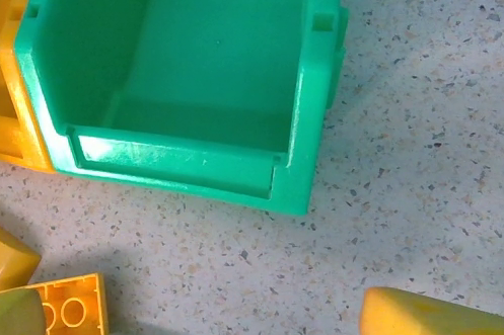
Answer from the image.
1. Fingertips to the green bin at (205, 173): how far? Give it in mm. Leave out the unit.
80
